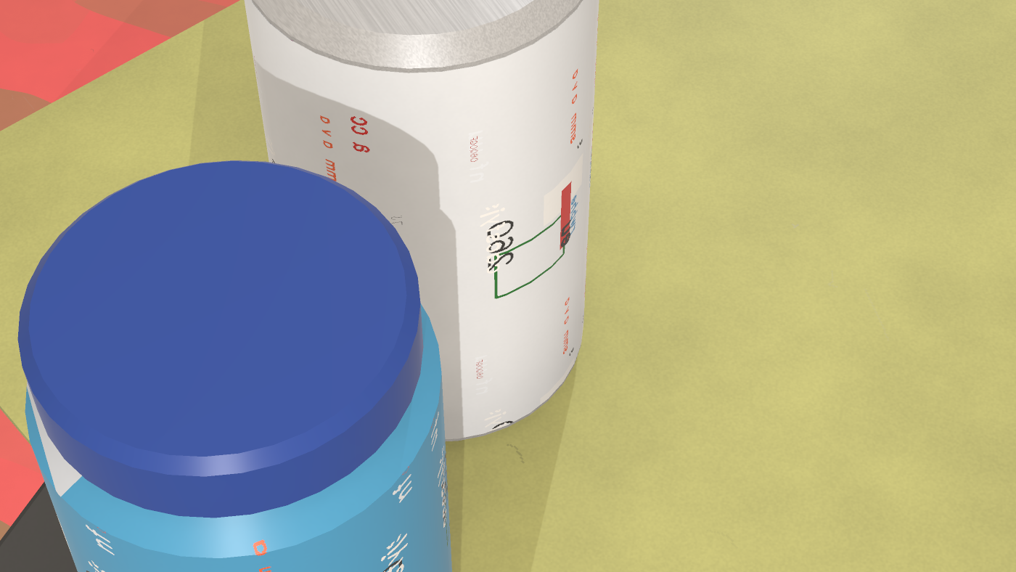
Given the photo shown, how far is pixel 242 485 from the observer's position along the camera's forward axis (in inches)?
10.29

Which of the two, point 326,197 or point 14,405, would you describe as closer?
point 326,197

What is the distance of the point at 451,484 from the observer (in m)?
0.401

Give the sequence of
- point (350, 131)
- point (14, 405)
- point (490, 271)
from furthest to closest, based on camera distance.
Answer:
point (14, 405) > point (490, 271) > point (350, 131)

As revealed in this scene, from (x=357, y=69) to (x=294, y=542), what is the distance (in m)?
0.088

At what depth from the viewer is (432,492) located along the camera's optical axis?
0.298 metres

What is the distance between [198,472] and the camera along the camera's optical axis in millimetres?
258

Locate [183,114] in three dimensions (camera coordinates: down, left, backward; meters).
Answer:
(-0.044, 0.083, -0.472)

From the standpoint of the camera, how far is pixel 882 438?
408 mm

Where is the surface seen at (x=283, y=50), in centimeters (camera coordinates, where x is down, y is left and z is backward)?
(-4.2, 4.0, -32.5)

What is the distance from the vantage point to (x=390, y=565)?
294 mm

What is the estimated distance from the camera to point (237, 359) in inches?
10.58

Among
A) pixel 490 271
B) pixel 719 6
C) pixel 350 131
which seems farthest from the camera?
pixel 719 6

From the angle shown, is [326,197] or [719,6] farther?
[719,6]

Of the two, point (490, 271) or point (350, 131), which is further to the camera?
point (490, 271)

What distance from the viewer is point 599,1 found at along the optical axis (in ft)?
1.633

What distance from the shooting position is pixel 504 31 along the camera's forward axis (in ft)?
1.039

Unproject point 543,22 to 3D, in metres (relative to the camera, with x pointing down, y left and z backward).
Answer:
(-0.046, -0.006, -0.320)

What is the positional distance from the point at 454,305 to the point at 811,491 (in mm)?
93

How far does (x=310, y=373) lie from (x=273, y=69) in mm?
85

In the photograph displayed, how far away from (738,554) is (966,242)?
4.18 inches

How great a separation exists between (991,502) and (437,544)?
0.145m
